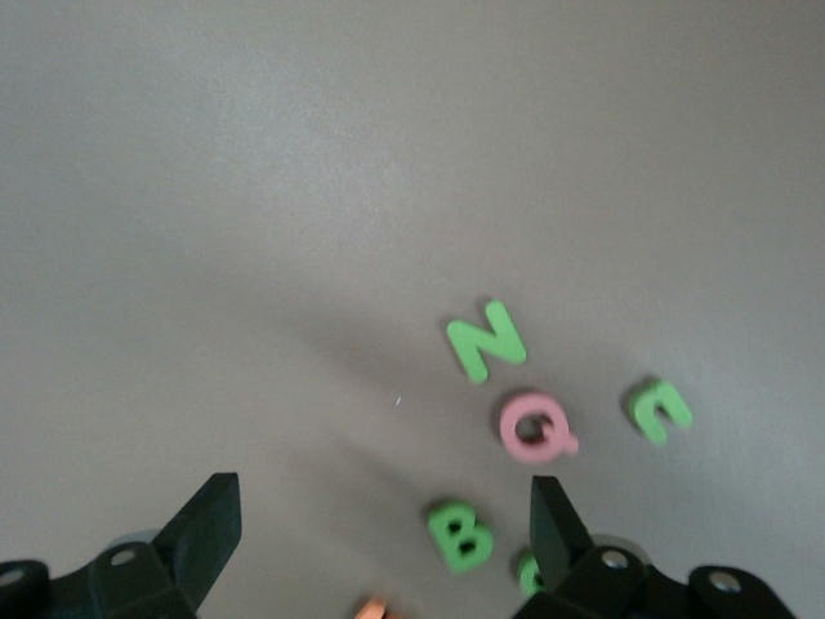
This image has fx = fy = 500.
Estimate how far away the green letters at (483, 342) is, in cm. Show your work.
Real size ~ 3.1 cm
Edge pixels: (457, 356), (514, 327)
Apparent size = sqrt((514 - 457)**2 + (356 - 327)**2) = 64 px
Distance = focal length * real size / apparent size = 500 * 3.1 / 64 = 24.2 cm
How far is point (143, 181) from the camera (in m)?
0.24
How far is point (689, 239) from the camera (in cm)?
23.7
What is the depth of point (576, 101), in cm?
23.3
